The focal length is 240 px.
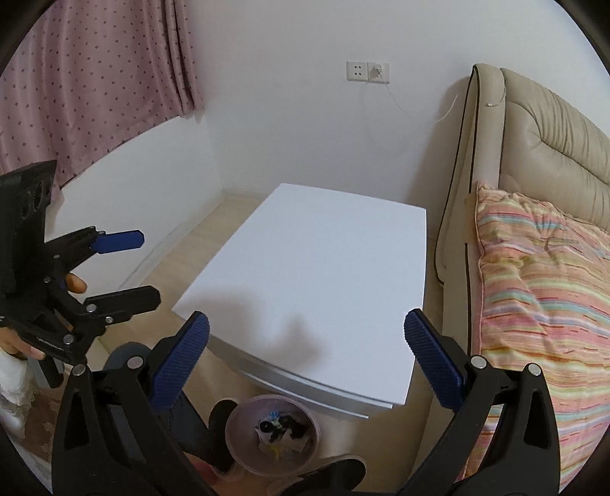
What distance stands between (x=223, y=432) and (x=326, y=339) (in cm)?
47.9

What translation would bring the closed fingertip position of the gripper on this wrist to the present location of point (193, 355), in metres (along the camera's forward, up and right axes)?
(-0.043, -0.010, -0.050)

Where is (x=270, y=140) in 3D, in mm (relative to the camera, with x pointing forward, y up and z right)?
(1097, 540, -178)

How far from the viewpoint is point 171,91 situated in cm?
85.6

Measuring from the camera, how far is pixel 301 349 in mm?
269

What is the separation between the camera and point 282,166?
1177mm

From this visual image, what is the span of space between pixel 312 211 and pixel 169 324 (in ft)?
2.62

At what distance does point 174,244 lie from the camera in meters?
1.18

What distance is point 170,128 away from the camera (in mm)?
954

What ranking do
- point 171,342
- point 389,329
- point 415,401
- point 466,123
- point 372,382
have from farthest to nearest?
point 466,123
point 415,401
point 389,329
point 372,382
point 171,342

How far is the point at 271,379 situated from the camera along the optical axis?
14.50 inches

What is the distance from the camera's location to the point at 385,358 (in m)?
0.25

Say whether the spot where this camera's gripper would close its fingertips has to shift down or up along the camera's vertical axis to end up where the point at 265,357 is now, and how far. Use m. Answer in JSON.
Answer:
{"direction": "down", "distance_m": 0.098}

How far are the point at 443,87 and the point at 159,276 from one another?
1.52 m

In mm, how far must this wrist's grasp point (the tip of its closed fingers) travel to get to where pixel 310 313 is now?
184

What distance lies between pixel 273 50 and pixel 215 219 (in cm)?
98.7

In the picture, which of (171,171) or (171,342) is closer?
(171,342)

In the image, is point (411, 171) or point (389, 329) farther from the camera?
point (411, 171)

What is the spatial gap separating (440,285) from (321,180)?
745 mm

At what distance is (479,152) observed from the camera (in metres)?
0.53

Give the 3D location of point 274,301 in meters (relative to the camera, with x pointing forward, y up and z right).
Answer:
(0.323, -0.076, -0.043)

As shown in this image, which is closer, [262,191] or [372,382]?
[372,382]

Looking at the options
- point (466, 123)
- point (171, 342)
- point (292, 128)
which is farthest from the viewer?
point (292, 128)

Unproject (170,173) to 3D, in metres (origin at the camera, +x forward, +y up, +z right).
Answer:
(1.053, 0.392, -0.711)

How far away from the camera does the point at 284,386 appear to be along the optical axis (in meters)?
0.37

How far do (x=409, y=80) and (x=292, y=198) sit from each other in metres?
0.69

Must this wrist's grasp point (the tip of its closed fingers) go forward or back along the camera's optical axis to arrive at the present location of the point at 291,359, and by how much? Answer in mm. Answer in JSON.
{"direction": "forward", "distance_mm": 131}
